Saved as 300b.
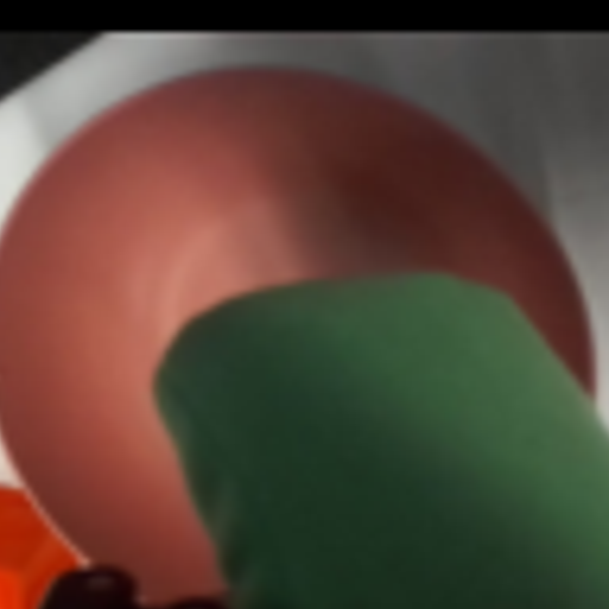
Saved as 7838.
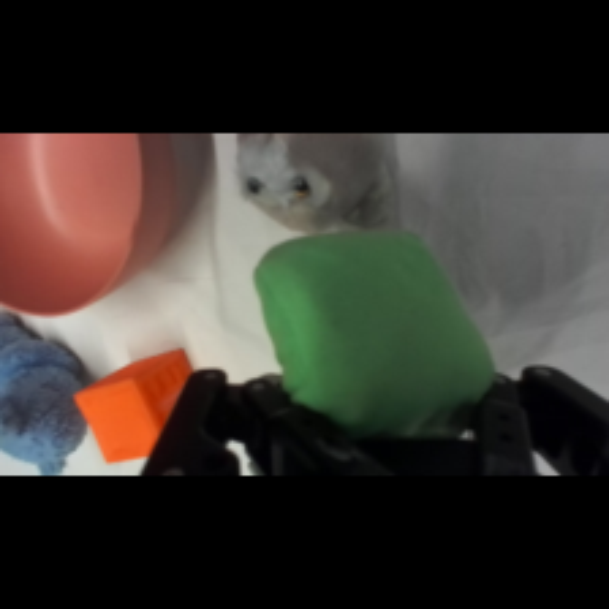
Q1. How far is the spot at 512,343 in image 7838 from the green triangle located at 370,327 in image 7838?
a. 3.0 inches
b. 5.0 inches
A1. b

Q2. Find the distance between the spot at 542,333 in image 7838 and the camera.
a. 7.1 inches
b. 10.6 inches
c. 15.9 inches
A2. a

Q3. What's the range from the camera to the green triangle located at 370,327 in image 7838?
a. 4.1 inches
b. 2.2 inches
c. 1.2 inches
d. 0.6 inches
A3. a

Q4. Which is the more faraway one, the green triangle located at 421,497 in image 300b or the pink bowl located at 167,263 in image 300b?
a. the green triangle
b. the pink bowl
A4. b

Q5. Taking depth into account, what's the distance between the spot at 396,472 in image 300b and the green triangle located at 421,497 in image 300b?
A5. 0.2 inches

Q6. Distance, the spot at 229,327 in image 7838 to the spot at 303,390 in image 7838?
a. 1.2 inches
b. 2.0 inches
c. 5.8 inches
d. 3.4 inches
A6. c

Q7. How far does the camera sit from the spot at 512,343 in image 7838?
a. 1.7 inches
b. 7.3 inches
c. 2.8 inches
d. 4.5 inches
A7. b

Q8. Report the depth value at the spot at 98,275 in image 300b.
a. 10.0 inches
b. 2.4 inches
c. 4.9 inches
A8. a

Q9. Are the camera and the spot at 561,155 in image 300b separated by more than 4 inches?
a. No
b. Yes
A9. b

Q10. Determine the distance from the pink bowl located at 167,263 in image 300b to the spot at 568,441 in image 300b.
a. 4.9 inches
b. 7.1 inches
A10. b

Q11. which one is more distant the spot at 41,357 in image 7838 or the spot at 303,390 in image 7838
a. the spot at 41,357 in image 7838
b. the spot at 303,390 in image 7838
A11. a

